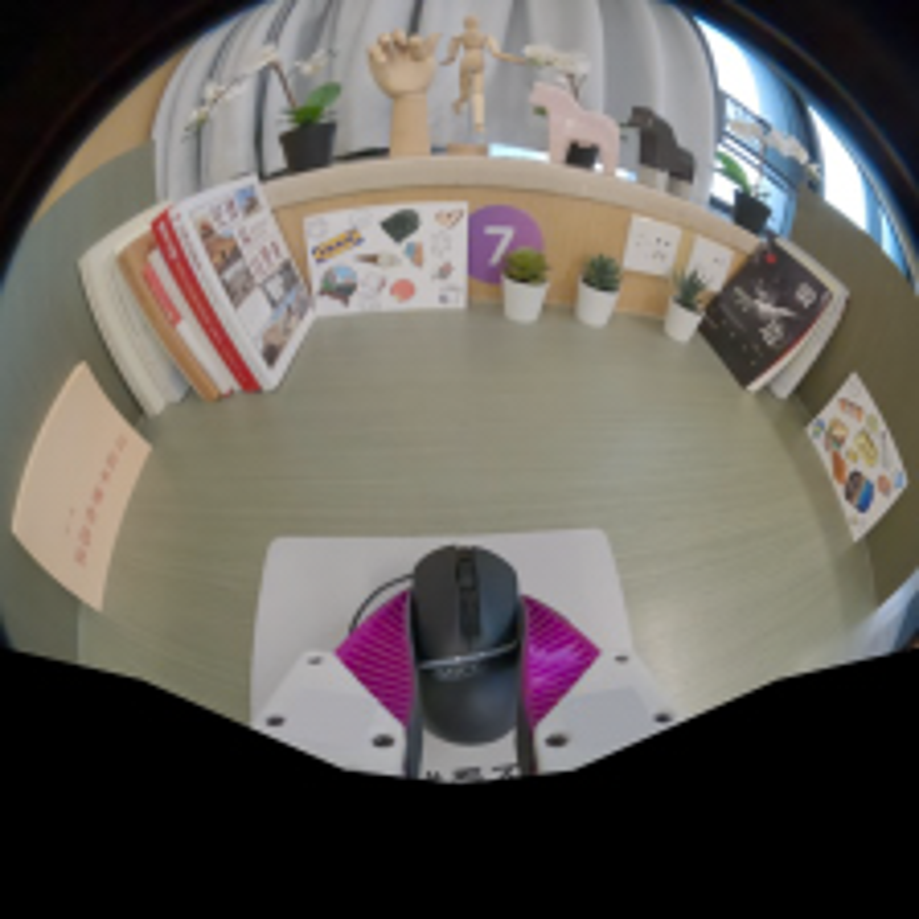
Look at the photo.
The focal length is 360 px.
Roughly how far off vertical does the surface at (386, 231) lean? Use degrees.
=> 9°
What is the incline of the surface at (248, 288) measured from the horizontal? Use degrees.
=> 77°
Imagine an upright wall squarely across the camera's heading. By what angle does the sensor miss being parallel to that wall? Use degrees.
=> 52°
